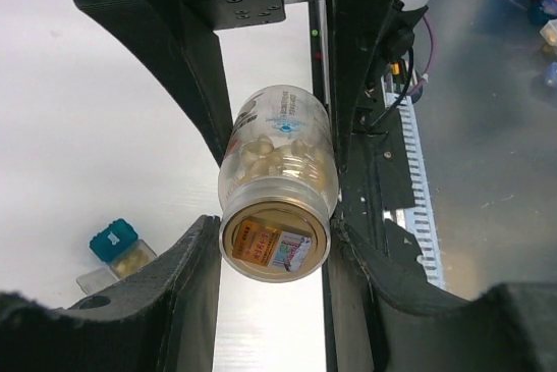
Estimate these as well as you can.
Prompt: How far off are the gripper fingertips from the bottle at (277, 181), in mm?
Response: 21mm

